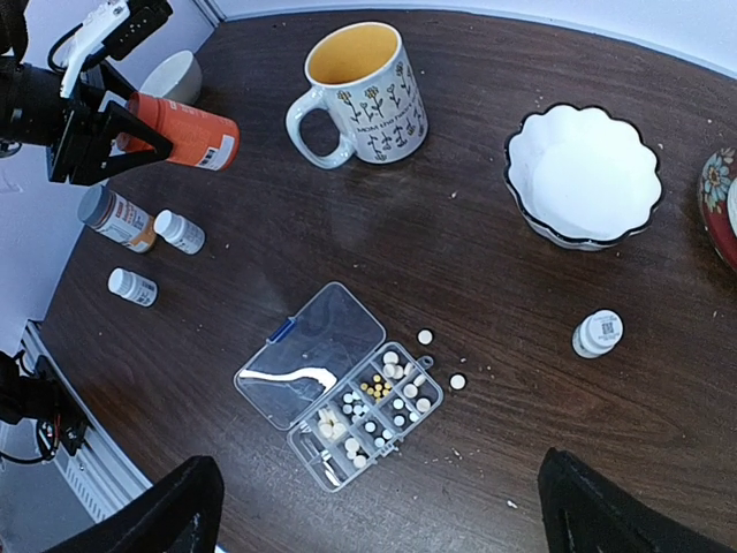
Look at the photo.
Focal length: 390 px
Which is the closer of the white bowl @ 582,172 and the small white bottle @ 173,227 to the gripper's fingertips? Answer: the white bowl
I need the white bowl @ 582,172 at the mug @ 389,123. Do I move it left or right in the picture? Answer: left
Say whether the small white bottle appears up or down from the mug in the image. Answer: down
